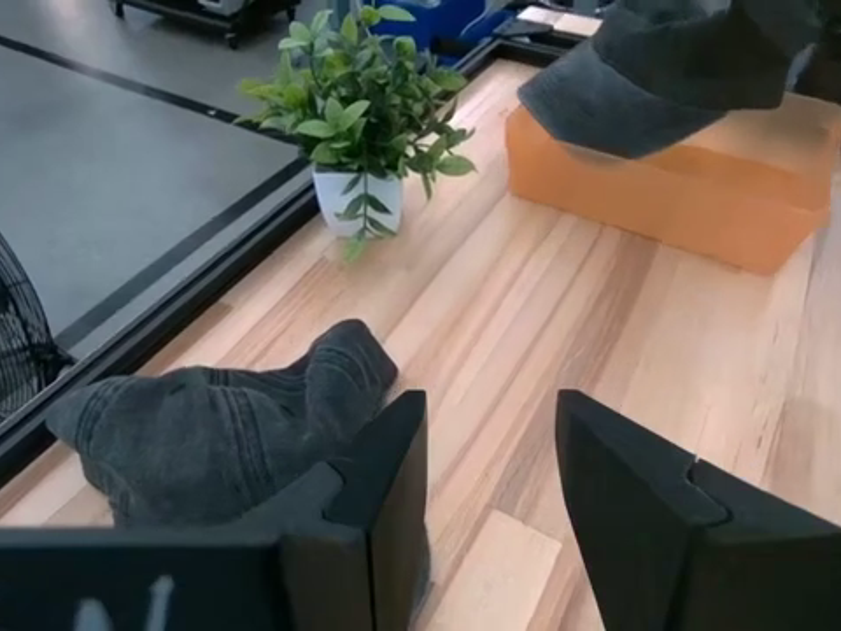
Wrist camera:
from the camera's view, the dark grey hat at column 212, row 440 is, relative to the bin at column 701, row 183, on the left.
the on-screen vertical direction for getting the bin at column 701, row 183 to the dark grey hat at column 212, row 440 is down
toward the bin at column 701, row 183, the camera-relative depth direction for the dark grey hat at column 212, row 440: farther
